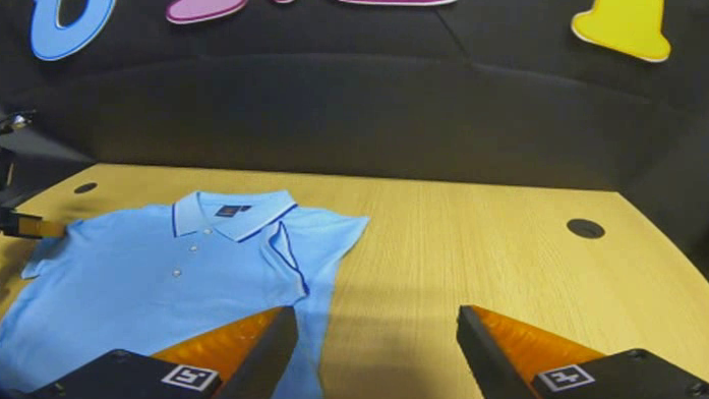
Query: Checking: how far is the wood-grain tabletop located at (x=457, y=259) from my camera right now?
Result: Approximately 0.313 m.
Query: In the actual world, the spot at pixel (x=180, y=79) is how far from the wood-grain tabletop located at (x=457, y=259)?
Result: Estimated: 0.508 m.
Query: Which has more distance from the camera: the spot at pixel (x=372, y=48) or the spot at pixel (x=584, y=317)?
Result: The spot at pixel (x=372, y=48) is further away.
